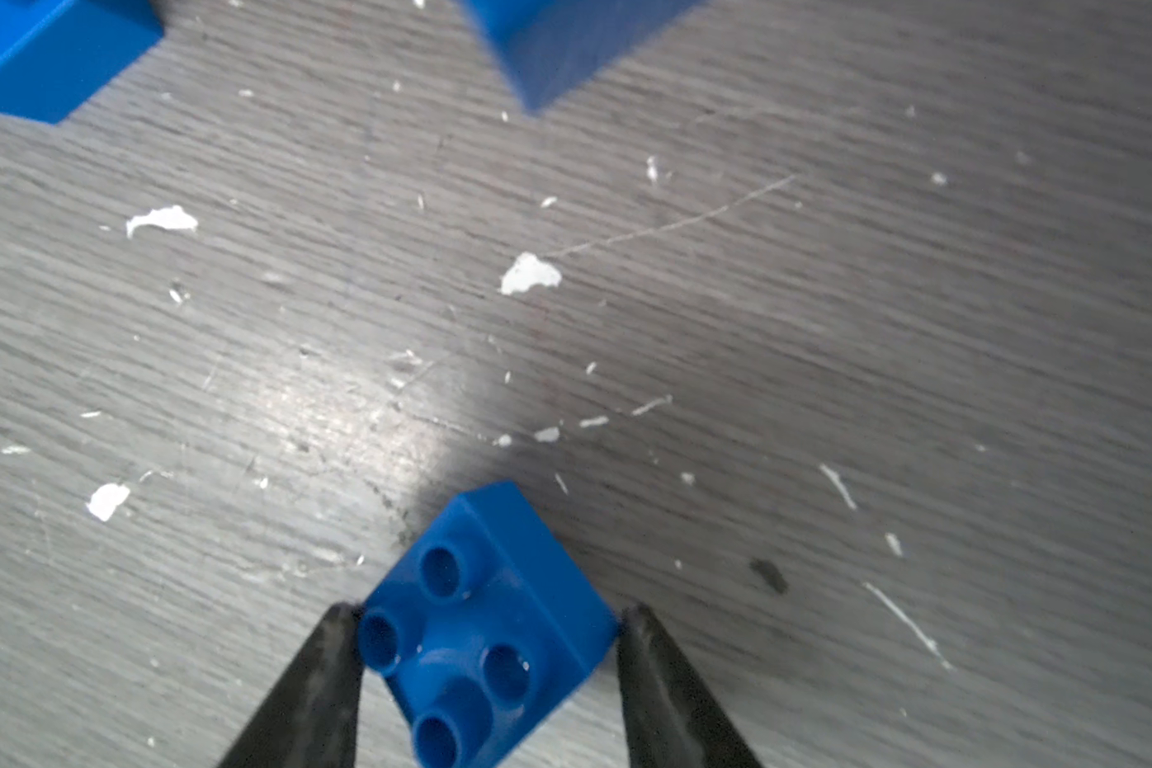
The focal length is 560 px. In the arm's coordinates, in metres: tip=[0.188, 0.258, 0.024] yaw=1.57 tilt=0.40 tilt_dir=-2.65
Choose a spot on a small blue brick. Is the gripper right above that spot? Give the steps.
Small blue brick: pixel (489, 629)
Spot straight below the gripper: (520, 631)
Error right in the picture ~ -0.003 m
Error up in the picture ~ 0.007 m
Picture right, in the arm's axes = (cos(yaw), sin(yaw)) = (cos(1.57), sin(1.57)) = (0.001, 1.000)
Picture up, in the arm's axes = (-sin(yaw), cos(yaw)) = (-1.000, 0.001)
Move = error right * picture right + error up * picture up = -0.003 * (0.001, 1.000) + 0.007 * (-1.000, 0.001) = (-0.007, -0.003) m
Goal = tip + move = (0.188, 0.258) + (-0.007, -0.003) = (0.181, 0.255) m
Length of the move = sqrt((-0.007)**2 + (-0.003)**2) = 0.008 m
Lined up (within 0.02 m)? 0.008 < 0.02, so yes
